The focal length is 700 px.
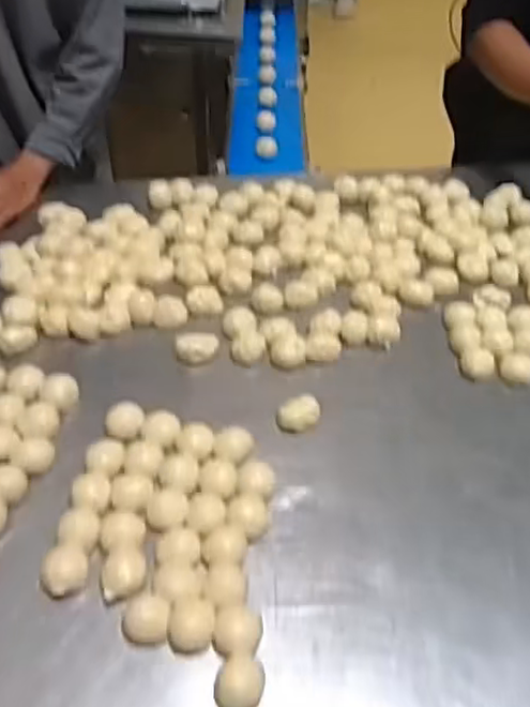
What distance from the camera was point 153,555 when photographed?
28.21 inches

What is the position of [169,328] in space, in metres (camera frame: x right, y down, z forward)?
(-0.127, -0.037, 0.950)

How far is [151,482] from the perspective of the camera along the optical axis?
2.524 feet

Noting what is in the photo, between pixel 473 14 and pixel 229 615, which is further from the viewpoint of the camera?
pixel 473 14

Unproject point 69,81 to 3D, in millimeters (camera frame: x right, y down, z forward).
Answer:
(-320, -448, 1135)

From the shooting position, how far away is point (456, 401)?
875 millimetres

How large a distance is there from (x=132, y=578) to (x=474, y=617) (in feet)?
1.087

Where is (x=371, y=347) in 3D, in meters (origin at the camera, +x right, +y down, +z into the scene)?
(0.141, -0.011, 0.927)

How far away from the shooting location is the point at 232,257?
101.6cm

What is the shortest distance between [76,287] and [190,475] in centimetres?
34.0

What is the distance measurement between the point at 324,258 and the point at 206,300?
0.615ft

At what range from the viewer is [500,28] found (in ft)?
3.469

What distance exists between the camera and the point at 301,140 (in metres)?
1.474

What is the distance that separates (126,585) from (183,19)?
125.4 centimetres

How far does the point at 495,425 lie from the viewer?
33.55 inches

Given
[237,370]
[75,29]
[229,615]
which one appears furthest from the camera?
[75,29]

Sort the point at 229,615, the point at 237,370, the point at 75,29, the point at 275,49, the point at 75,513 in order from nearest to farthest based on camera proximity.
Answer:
1. the point at 229,615
2. the point at 75,513
3. the point at 237,370
4. the point at 75,29
5. the point at 275,49

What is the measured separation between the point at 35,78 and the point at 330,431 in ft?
2.495

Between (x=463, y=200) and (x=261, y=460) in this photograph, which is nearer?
(x=261, y=460)

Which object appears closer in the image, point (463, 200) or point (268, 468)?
point (268, 468)

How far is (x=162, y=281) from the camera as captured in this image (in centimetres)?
99.9

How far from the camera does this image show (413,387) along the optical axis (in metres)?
0.885
